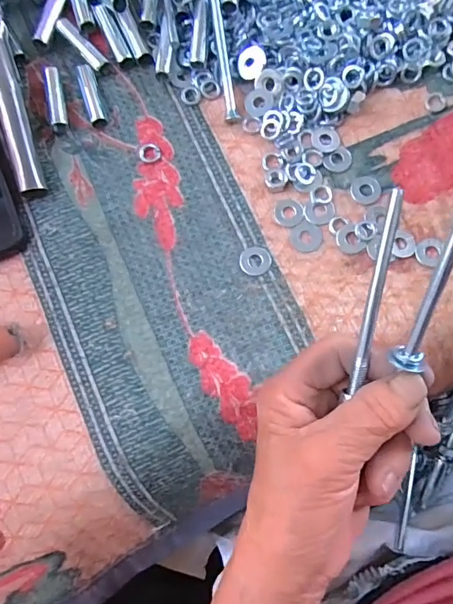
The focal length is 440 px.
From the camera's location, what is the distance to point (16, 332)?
25.5 cm

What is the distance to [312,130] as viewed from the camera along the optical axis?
11.19 inches

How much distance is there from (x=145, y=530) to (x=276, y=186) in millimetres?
235

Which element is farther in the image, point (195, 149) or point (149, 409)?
point (195, 149)

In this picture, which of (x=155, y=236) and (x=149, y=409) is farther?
(x=155, y=236)

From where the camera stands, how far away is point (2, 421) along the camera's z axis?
0.254 metres

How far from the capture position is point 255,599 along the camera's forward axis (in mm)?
201

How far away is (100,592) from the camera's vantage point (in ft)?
0.931

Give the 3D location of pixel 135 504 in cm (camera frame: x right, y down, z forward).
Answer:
(-5.4, 11.9, 26.1)

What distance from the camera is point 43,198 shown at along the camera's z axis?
0.282m

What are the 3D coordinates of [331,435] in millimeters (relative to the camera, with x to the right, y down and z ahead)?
(46, 59, 194)

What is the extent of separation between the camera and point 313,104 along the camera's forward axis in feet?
0.916

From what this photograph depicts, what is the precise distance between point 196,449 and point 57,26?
29.0cm

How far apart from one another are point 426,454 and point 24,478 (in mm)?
324

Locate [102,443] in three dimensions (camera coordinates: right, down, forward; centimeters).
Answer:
(-7.0, 8.0, 25.0)

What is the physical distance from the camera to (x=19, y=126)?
0.276 m

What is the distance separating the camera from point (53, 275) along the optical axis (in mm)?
271

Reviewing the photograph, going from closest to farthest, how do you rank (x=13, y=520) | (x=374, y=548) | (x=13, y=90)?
(x=13, y=520)
(x=13, y=90)
(x=374, y=548)

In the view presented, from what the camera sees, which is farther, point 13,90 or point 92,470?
point 13,90

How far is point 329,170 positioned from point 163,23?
14.8cm

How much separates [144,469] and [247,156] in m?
0.202

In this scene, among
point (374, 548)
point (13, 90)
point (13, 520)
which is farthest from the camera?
point (374, 548)

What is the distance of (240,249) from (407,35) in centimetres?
17.4
